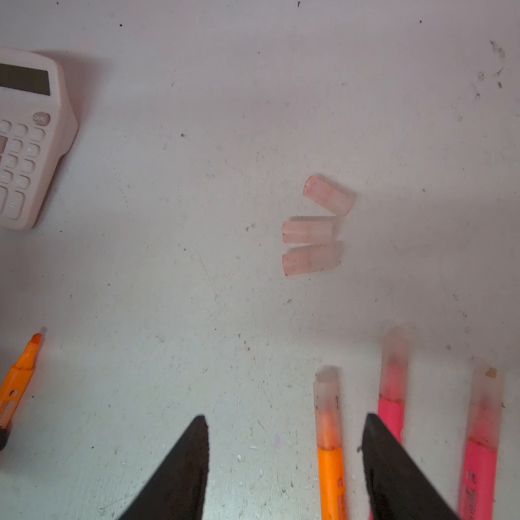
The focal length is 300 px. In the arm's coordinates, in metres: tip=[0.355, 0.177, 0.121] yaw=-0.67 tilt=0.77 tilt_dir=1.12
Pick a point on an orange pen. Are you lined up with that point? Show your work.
Orange pen: at (11, 390)
Where the gripper would land, going straight down: (310, 389)
Error right in the picture ≈ -0.235 m
Error up in the picture ≈ -0.003 m
Picture right, in the arm's axes = (cos(yaw), sin(yaw)) = (cos(-0.67), sin(-0.67)) = (0.784, -0.621)
Picture up, in the arm's axes = (-sin(yaw), cos(yaw)) = (0.621, 0.784)
Move = error right × picture right + error up × picture up = -0.235 × (0.784, -0.621) + (-0.003) × (0.621, 0.784) = (-0.186, 0.144) m
New position = tip + move = (0.355, 0.177) + (-0.186, 0.144) = (0.169, 0.321) m
Length of the move = √((-0.186)² + 0.144²) = 0.235 m
Lined up (within 0.02 m)? 0.235 ≥ 0.02, so no
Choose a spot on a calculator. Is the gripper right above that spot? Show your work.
Calculator: at (17, 132)
Where the gripper would land, going straight down: (310, 389)
Error right in the picture ≈ -0.257 m
Error up in the picture ≈ 0.206 m
Picture right, in the arm's axes = (cos(yaw), sin(yaw)) = (cos(-0.67), sin(-0.67)) = (0.784, -0.621)
Picture up, in the arm's axes = (-sin(yaw), cos(yaw)) = (0.621, 0.784)
Move = error right × picture right + error up × picture up = -0.257 × (0.784, -0.621) + 0.206 × (0.621, 0.784) = (-0.074, 0.321) m
New position = tip + move = (0.355, 0.177) + (-0.074, 0.321) = (0.281, 0.498) m
Length of the move = √((-0.074)² + 0.321²) = 0.329 m
Lined up (within 0.02 m)? 0.329 ≥ 0.02, so no
